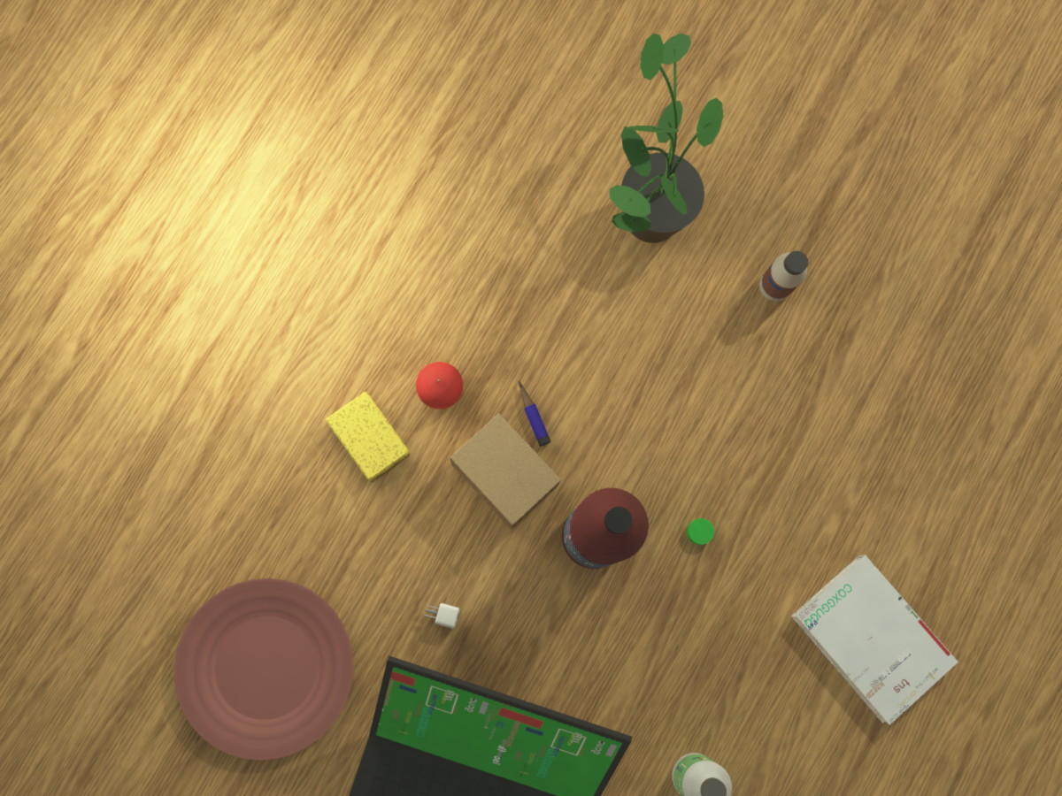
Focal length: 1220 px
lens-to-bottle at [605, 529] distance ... 138cm
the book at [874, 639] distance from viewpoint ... 163cm
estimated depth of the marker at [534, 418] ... 167cm
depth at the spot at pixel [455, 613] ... 161cm
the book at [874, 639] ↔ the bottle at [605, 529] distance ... 48cm
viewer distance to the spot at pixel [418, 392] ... 165cm
